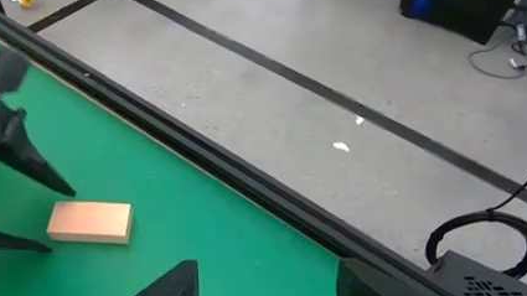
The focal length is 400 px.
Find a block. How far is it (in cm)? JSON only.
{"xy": [89, 222], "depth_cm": 31.4}
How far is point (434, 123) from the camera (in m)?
1.639
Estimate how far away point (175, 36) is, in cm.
186.0
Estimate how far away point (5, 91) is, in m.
0.265
